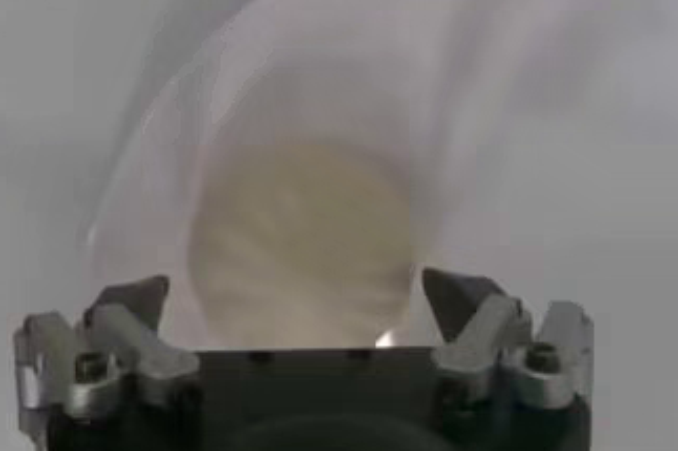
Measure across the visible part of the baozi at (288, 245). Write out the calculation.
Actual size ≈ 8.3 cm
Endpoints: (187, 245), (414, 245)
Apparent size = 414 − 187 = 227 px
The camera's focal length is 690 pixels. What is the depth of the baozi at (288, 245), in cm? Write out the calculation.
Distance = focal length × actual size / apparent size = 690 × 8.3 / 227 = 25.2 cm
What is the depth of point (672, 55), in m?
0.24
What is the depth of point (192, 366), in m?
0.15
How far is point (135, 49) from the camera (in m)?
0.27
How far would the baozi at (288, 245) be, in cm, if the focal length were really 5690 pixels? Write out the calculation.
Distance = focal length × actual size / apparent size = 5690 × 8.3 / 227 = 208.0 cm
